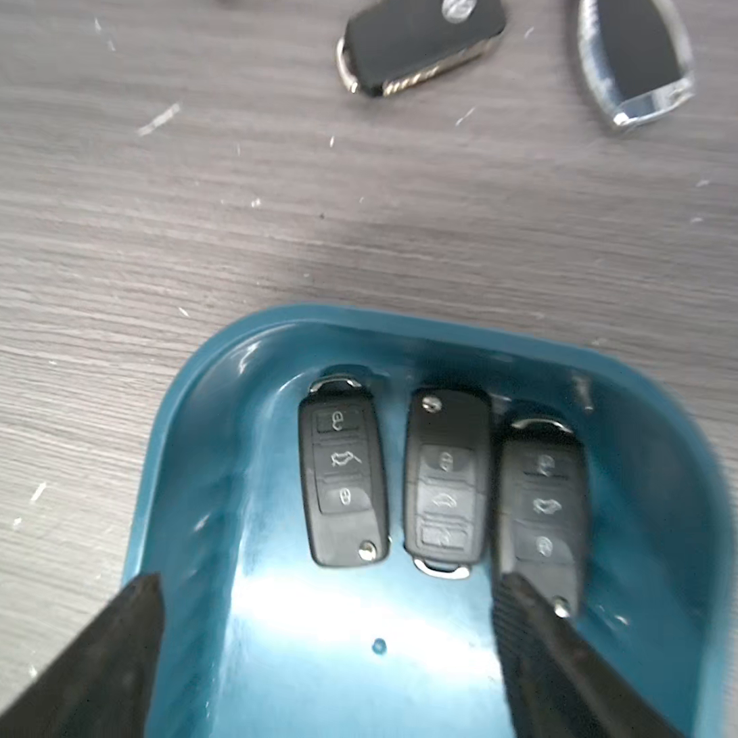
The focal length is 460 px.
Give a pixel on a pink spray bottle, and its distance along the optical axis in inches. This photo doesn't show any pink spray bottle.
